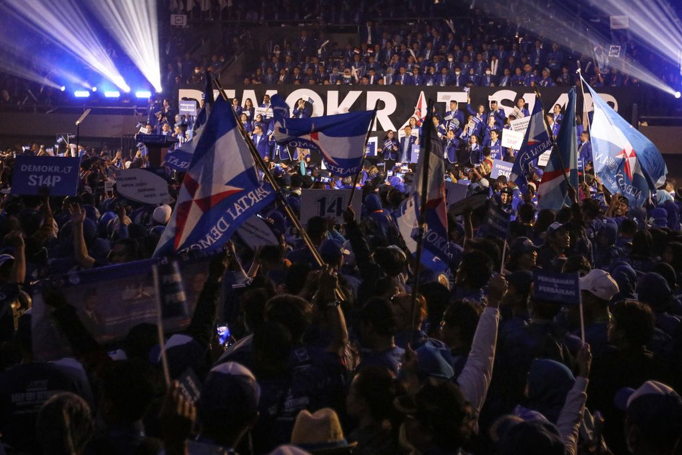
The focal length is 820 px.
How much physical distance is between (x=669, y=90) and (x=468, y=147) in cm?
647

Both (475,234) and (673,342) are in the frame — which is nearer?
(673,342)

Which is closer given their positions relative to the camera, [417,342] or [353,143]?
[417,342]

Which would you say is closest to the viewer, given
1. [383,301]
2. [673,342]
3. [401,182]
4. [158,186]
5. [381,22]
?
[383,301]

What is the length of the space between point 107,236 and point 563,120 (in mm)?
5583

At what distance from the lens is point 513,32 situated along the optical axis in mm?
26875

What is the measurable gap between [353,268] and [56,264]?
2.41 m

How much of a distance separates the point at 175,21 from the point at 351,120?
878 inches

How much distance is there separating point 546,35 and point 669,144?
19.0 feet

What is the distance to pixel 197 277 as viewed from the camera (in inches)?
176

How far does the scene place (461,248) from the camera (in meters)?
6.88

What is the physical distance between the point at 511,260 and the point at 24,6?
28673 millimetres

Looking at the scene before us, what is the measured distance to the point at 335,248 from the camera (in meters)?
5.88

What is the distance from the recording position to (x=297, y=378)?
3592 mm

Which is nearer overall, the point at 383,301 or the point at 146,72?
the point at 383,301

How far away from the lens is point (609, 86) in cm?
2259

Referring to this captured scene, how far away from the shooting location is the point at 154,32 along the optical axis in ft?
98.8

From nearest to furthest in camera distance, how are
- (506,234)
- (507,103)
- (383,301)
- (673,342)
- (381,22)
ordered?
1. (383,301)
2. (673,342)
3. (506,234)
4. (507,103)
5. (381,22)

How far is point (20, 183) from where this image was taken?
825 cm

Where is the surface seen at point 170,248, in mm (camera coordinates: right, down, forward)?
(-1007, 126, 4828)

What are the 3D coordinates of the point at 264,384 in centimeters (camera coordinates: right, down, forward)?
(-33, 67, 348)

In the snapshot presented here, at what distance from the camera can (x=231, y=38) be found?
29359mm

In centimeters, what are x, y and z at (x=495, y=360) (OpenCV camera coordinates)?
(78, 67, 414)
